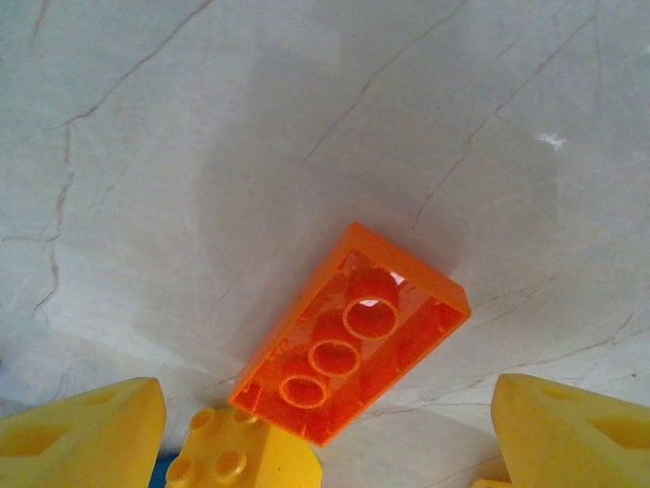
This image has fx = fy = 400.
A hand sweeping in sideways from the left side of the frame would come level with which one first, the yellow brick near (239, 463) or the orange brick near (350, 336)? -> the yellow brick
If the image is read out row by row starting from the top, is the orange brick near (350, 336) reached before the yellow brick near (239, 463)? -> yes
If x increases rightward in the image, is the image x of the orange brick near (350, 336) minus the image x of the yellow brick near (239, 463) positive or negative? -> positive
